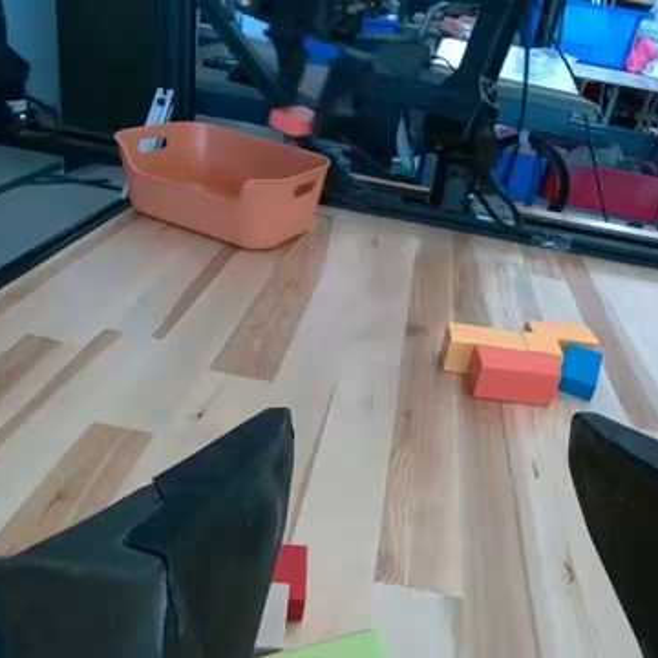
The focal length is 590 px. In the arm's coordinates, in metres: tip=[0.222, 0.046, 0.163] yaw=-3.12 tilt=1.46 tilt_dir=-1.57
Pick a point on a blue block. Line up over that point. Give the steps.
Blue block: pixel (583, 359)
Going straight down, the gripper lands: below the picture
Error right in the picture ≈ 0.179 m
Error up in the picture ≈ 0.331 m
Picture right, in the arm's axes = (cos(yaw), sin(yaw)) = (cos(-3.12), sin(-3.12)) = (-1.000, -0.022)
Picture up, in the arm's axes = (-sin(yaw), cos(yaw)) = (0.022, -1.000)
Move = error right × picture right + error up × picture up = 0.179 × (-1.000, -0.022) + 0.331 × (0.022, -1.000) = (-0.172, -0.335) m
Goal = tip + move = (0.222, 0.046) + (-0.172, -0.335) = (0.050, -0.289) m
Length of the move = √((-0.172)² + (-0.335)²) = 0.377 m
Lined up before the move (within 0.02 m)? 0.377 ≥ 0.02, so no
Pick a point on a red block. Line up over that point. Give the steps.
Red block: pixel (514, 375)
Going straight down, the gripper lands: below the picture
Error right in the picture ≈ 0.111 m
Error up in the picture ≈ 0.284 m
Picture right, in the arm's axes = (cos(yaw), sin(yaw)) = (cos(-3.12), sin(-3.12)) = (-1.000, -0.022)
Picture up, in the arm's axes = (-sin(yaw), cos(yaw)) = (0.022, -1.000)
Move = error right × picture right + error up × picture up = 0.111 × (-1.000, -0.022) + 0.284 × (0.022, -1.000) = (-0.105, -0.286) m
Goal = tip + move = (0.222, 0.046) + (-0.105, -0.286) = (0.117, -0.240) m
Length of the move = √((-0.105)² + (-0.286)²) = 0.305 m
Lined up before the move (within 0.02 m)? 0.305 ≥ 0.02, so no
